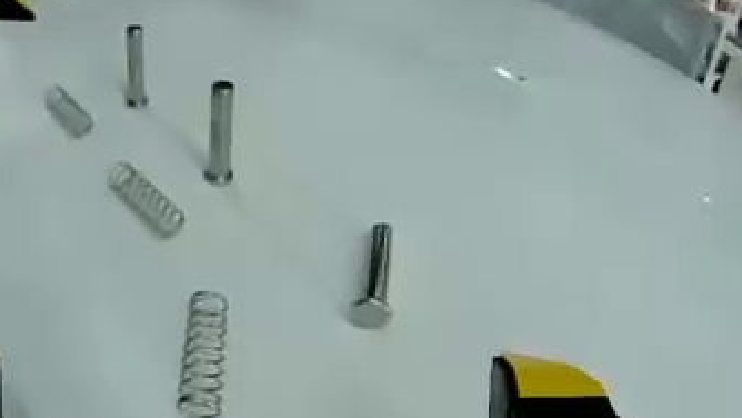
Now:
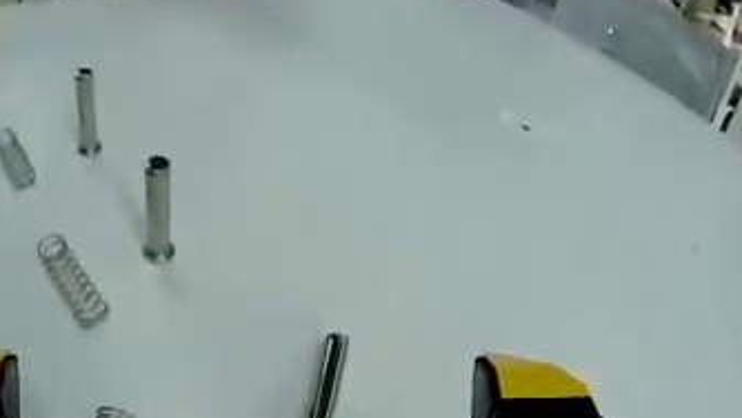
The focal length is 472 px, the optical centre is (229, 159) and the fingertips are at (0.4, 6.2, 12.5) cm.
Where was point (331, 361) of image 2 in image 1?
[379, 242]
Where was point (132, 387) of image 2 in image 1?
[215, 279]
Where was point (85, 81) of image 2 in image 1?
[135, 36]
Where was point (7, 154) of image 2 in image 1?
[60, 108]
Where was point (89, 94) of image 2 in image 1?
[139, 49]
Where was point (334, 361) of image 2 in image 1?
[382, 242]
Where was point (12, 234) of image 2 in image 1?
[74, 175]
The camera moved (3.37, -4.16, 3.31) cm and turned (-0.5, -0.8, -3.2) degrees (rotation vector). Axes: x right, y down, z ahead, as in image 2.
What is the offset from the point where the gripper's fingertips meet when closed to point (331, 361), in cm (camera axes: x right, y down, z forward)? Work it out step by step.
In image 1: (379, 242)
Lens distortion: too large to triangulate
Depth: about 18.5 cm
Right of the camera: about 4.4 cm
Down from the camera: about 8.6 cm
From the fingertips = (right, down, depth) - fingertips = (4.4, 8.6, 18.5) - (0.4, 6.2, 12.5) = (4.0, 2.4, 6.0) cm
Between the fingers? no
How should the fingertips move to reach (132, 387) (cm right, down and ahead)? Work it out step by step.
In image 1: (215, 279)
Lens distortion: too large to triangulate
Depth: about 17.4 cm
Right of the camera: about -4.0 cm
Down from the camera: about 9.4 cm
From the fingertips = (right, down, depth) - fingertips = (-4.0, 9.4, 17.4) - (0.4, 6.2, 12.5) = (-4.4, 3.2, 4.9) cm
Between the fingers? no
